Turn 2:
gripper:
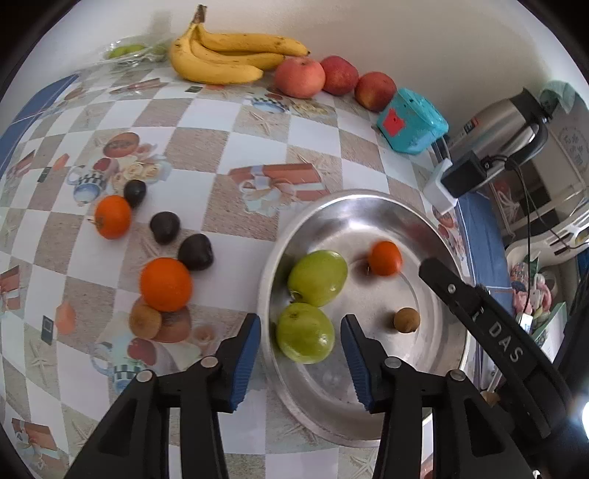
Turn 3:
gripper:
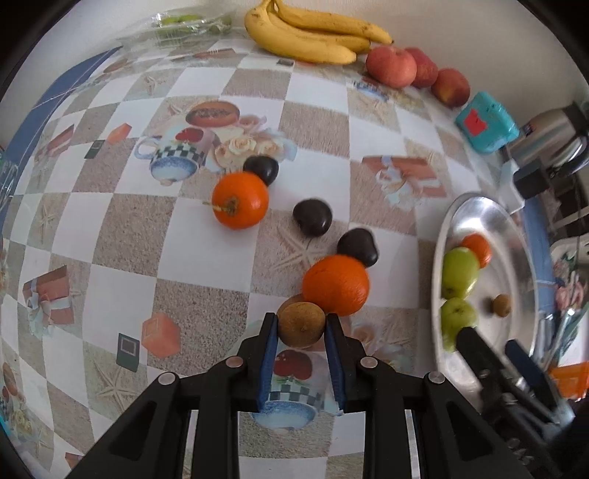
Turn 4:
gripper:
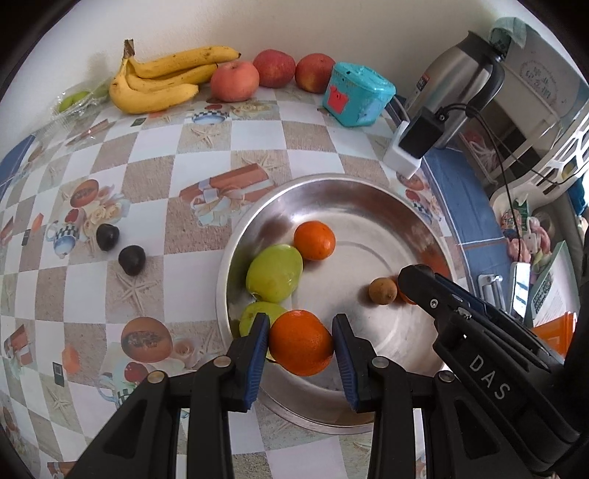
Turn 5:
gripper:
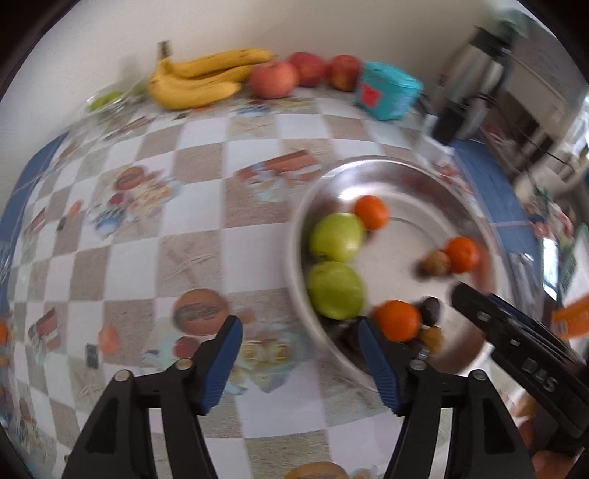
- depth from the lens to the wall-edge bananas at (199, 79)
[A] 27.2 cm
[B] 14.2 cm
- A
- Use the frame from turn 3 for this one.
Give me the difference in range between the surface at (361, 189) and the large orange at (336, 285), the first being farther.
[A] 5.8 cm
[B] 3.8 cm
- A
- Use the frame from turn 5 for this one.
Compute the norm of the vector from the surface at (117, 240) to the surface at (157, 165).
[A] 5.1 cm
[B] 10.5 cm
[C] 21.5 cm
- B
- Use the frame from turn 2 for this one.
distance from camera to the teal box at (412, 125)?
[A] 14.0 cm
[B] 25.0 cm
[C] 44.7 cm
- B
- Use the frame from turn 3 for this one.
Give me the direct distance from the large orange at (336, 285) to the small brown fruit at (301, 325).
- 2.9 cm
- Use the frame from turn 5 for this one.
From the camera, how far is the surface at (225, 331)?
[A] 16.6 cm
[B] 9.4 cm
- B
